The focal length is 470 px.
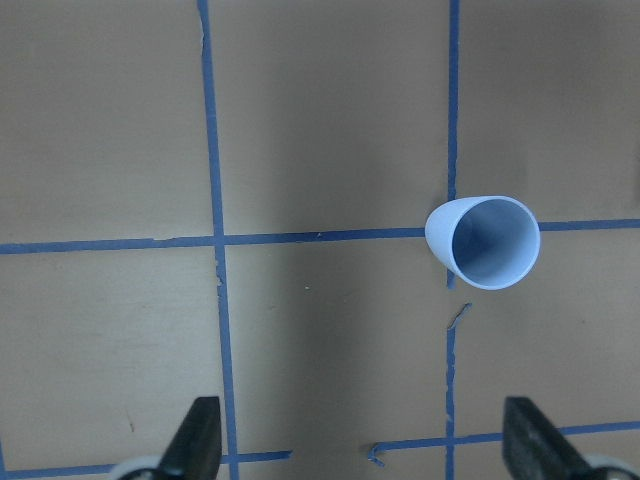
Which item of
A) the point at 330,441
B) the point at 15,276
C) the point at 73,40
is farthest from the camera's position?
the point at 330,441

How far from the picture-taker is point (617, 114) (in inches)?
19.07

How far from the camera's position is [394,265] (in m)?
0.490

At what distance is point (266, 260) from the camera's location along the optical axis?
47.8 centimetres

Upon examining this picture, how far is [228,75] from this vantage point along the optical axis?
44.6 centimetres

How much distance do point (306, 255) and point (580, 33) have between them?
355 millimetres

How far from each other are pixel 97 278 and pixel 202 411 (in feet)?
1.299

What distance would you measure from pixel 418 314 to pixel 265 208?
197 millimetres

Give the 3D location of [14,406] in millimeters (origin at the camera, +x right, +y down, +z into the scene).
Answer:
(-323, 173, 479)

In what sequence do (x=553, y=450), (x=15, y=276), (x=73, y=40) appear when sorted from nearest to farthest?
(x=553, y=450) → (x=73, y=40) → (x=15, y=276)

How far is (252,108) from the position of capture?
453mm

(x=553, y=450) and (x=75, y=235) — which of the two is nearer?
(x=553, y=450)

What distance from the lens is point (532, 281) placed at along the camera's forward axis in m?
0.504

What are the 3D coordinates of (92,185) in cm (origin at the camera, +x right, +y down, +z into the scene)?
(-22.8, -5.2, 45.1)

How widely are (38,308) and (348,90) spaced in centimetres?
37.6

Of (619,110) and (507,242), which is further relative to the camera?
(619,110)

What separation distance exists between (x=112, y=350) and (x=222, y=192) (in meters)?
0.199

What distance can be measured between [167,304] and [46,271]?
0.396 feet

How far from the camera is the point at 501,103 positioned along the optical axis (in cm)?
47.3

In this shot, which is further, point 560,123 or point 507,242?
point 560,123

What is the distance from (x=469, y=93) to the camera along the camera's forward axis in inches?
18.45

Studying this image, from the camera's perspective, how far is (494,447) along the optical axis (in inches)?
20.88

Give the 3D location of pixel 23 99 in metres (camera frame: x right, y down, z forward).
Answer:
(-0.283, -0.130, 0.432)
